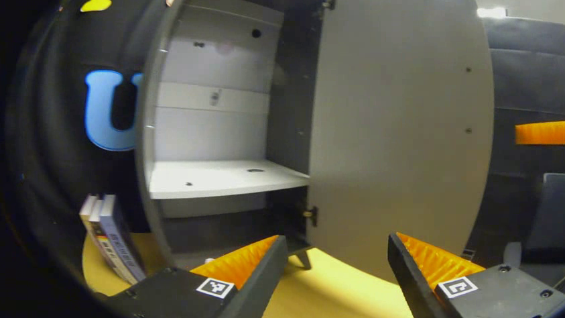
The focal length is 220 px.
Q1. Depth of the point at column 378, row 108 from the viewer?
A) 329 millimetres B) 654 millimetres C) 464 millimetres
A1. A) 329 millimetres

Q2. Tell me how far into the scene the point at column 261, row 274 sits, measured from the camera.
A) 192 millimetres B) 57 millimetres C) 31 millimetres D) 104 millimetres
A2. D) 104 millimetres

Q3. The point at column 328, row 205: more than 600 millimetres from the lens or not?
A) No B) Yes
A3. A) No

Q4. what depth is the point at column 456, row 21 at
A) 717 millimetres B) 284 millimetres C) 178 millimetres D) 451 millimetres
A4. C) 178 millimetres

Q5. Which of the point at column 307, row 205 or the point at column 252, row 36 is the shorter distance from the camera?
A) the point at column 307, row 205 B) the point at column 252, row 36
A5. A) the point at column 307, row 205

